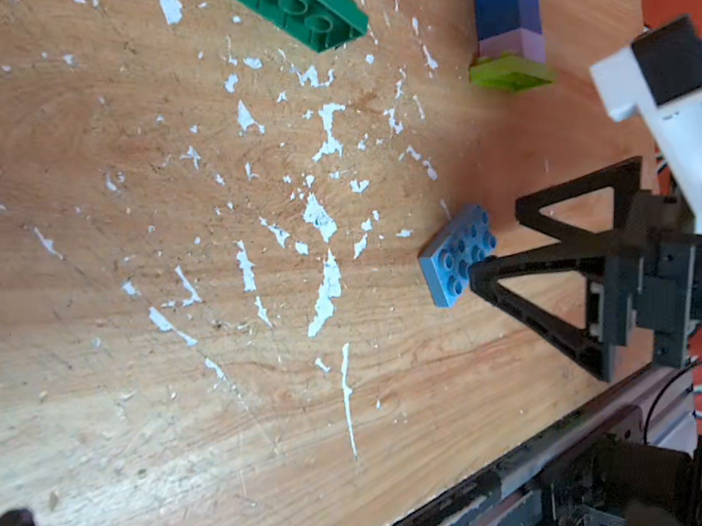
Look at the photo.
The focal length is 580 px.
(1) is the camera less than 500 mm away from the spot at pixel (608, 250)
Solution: Yes.
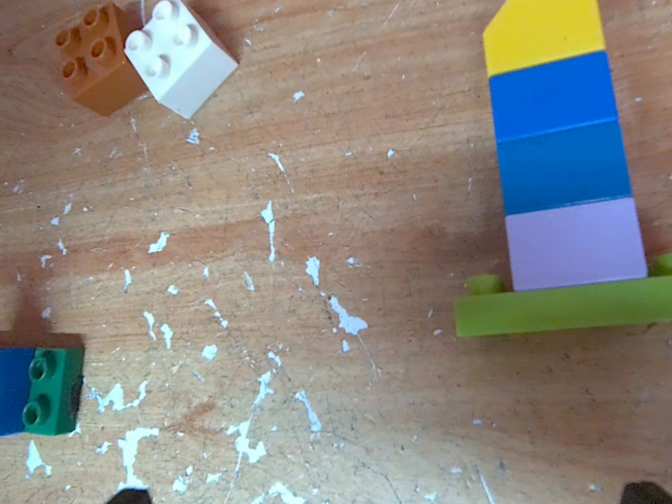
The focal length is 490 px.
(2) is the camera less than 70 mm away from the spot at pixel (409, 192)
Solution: No.
